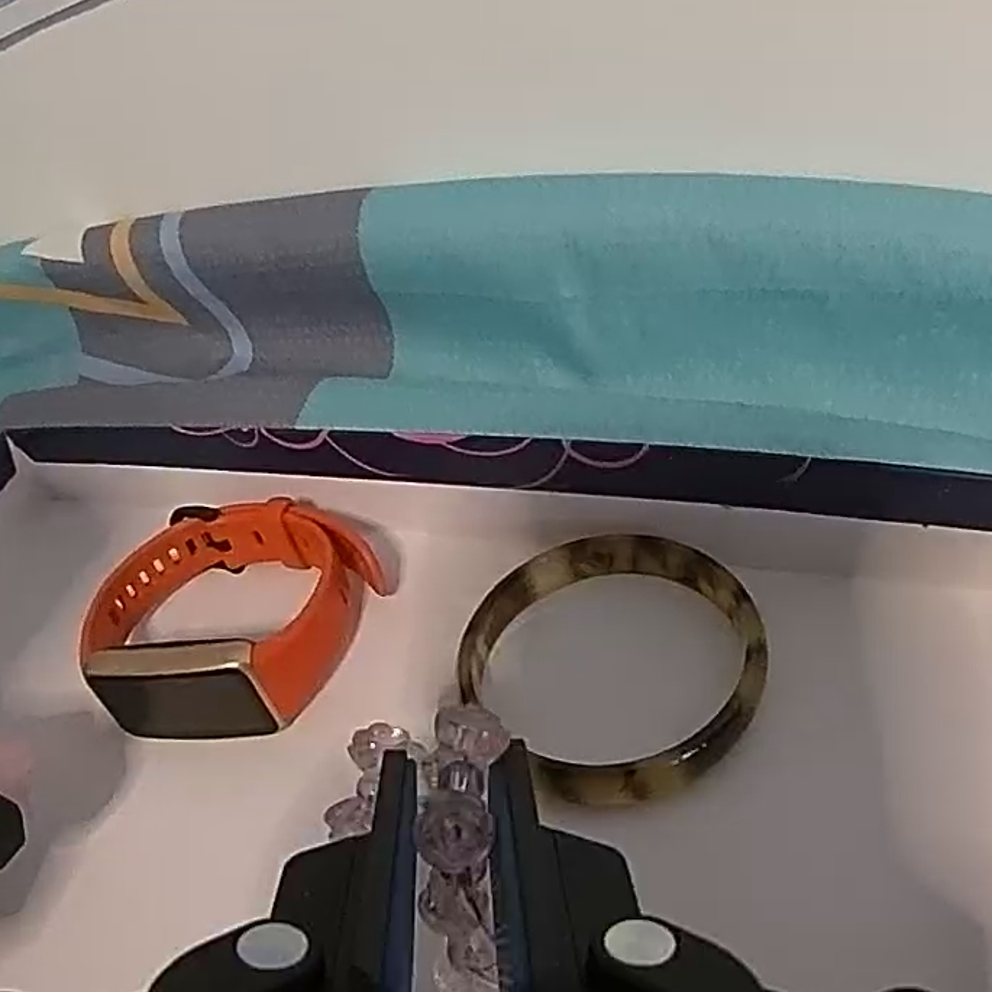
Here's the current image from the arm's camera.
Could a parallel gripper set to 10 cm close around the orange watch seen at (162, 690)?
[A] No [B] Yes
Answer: B
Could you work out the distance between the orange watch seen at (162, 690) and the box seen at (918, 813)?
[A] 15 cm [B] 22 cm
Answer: A
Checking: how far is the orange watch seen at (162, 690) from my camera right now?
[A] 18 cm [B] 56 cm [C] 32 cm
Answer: A
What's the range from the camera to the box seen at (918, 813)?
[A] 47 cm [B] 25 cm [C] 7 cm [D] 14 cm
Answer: D
